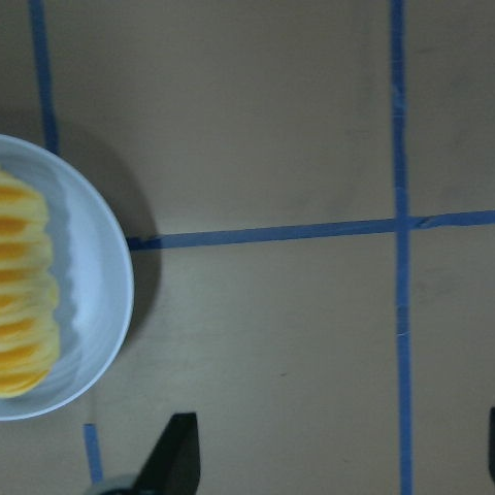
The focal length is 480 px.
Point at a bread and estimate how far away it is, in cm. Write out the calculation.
Location: (10, 290)
Edge pixels: (17, 178), (17, 395)
Span in the image = 395 − 178 = 217 px
Real span ≈ 14.5 cm
Distance = focal length × real span ÷ span in the image = 480 × 14.5 ÷ 217 = 32.1 cm
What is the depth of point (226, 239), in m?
0.35
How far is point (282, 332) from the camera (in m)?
0.36
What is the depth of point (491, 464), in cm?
14.5
